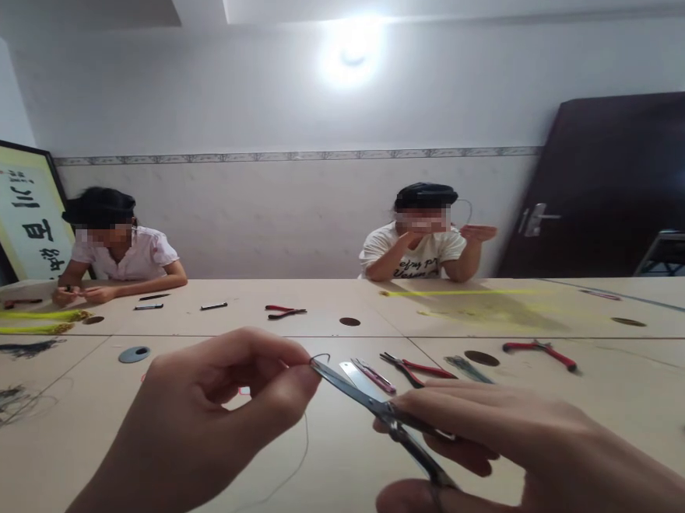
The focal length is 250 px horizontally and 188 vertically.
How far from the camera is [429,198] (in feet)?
3.695

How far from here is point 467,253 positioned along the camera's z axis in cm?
110.4

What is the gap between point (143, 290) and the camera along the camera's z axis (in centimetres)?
74.2

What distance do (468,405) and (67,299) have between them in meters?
1.013

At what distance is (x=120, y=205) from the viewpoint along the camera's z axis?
2.305 feet

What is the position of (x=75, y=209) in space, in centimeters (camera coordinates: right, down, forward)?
(-89.8, -23.1, 61.4)

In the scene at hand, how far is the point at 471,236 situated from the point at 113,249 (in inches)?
52.97

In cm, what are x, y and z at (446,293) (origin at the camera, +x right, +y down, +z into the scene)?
(34.7, 17.9, 105.5)

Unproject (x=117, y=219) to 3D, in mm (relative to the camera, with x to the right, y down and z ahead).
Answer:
(-808, -194, 708)

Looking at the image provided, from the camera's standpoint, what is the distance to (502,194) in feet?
7.977

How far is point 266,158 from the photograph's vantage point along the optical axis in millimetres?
1844

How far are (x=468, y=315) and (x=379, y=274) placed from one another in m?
0.378

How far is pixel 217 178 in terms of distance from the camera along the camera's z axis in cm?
180.5

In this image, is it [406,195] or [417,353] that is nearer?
[417,353]

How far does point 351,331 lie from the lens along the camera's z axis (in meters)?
0.655

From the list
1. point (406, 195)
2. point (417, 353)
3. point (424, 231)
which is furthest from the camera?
point (406, 195)

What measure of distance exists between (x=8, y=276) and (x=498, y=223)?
3830 mm

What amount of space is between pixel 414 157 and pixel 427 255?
127.4 cm

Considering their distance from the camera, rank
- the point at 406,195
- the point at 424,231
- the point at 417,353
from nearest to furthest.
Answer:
the point at 417,353
the point at 424,231
the point at 406,195

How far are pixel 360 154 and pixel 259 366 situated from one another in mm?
2186

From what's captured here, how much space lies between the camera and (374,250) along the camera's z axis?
1.236 m
